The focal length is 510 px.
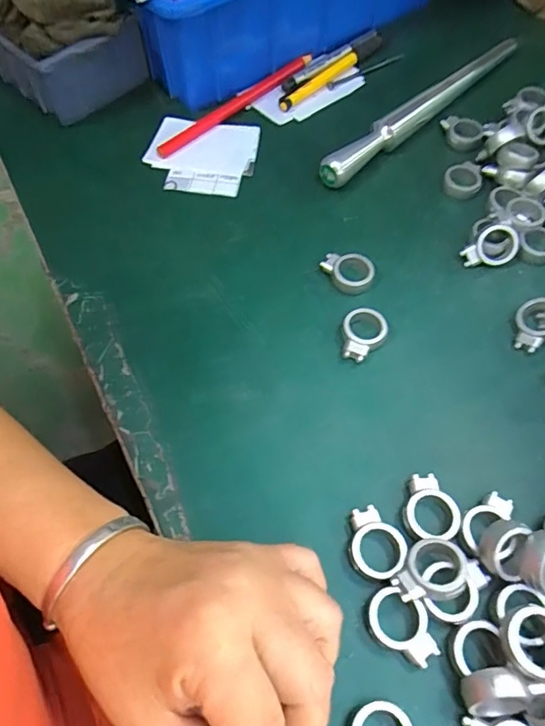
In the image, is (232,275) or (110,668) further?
(232,275)

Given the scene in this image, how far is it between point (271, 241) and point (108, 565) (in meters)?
0.222

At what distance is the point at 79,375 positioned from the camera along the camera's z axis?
123.9 cm

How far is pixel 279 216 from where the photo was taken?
0.354 metres

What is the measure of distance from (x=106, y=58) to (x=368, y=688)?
43.1 cm

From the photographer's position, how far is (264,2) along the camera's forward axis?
1.210 feet

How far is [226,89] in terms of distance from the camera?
429mm

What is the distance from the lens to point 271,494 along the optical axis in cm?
26.5

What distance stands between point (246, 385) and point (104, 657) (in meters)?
0.151

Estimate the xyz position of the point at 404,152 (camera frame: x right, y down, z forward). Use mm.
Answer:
(100, -160, 387)

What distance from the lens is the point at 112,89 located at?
1.327 feet

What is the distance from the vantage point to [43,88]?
0.390m

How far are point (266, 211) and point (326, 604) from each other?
0.837 ft

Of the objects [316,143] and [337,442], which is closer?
[337,442]

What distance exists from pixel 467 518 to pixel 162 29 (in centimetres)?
36.6

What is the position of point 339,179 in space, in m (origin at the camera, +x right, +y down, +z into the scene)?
(0.047, -0.128, 0.355)

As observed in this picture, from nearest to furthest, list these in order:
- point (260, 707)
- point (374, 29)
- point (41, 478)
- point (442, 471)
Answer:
point (260, 707) → point (41, 478) → point (442, 471) → point (374, 29)

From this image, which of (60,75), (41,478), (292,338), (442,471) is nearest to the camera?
(41,478)

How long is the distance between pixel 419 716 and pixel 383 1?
1.661 feet

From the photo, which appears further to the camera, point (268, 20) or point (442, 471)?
point (268, 20)

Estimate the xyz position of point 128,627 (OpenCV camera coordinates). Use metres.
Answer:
(-0.052, 0.095, 0.183)

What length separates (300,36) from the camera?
41.5cm

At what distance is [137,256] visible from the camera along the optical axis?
34.4cm
